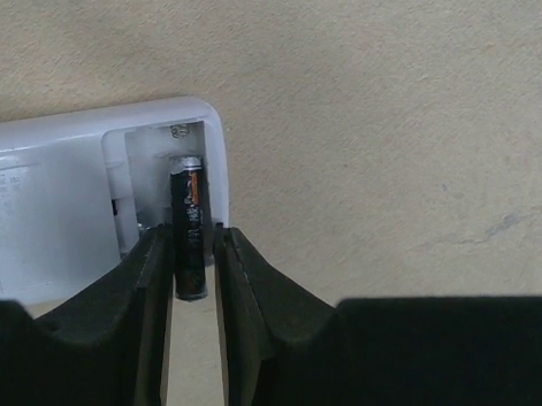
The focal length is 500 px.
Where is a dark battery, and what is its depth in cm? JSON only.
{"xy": [186, 170], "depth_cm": 14.1}
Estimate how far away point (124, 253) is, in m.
0.146
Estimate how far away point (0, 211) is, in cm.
13.2
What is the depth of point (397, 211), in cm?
18.0
